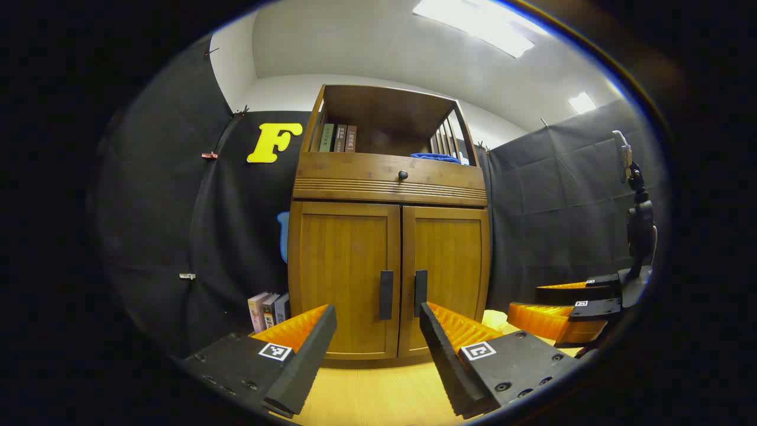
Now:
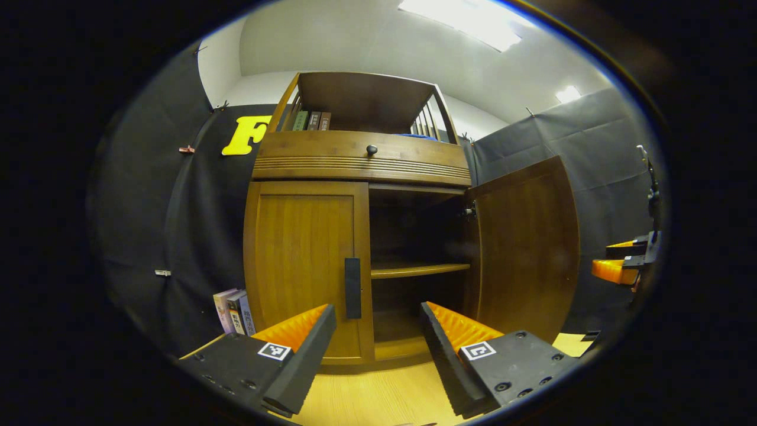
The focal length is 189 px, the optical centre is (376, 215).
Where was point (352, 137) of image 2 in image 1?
[385, 161]
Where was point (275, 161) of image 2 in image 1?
[315, 183]
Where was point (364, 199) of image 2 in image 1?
[396, 219]
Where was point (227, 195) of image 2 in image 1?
[254, 203]
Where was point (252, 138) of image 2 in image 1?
[276, 146]
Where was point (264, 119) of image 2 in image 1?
[288, 127]
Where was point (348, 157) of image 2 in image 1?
[381, 181]
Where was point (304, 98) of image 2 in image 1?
[330, 110]
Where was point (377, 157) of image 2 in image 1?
[407, 181]
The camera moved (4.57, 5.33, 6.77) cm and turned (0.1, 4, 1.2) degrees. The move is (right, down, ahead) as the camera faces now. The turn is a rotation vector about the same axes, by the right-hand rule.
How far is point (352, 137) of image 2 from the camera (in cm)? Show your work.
Same point in image 1: (385, 161)
Lens distortion: too large to triangulate
Depth by eye ≈ 44.1 cm
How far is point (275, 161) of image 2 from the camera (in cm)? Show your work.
Same point in image 1: (315, 183)
Lens distortion: too large to triangulate
Depth by eye ≈ 38.7 cm
